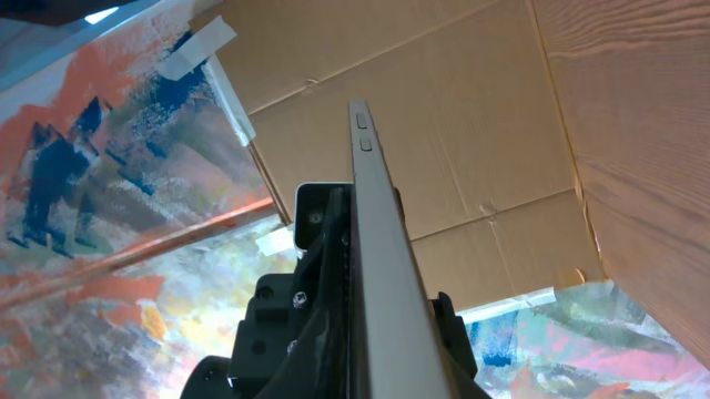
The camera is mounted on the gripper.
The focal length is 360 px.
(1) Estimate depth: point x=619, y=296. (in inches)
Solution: 29.8
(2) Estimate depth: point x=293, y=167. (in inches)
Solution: 30.4
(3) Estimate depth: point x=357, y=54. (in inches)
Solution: 27.0
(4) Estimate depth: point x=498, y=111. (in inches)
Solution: 26.7
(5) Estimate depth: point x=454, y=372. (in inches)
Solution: 2.6
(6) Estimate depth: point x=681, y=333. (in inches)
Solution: 20.3
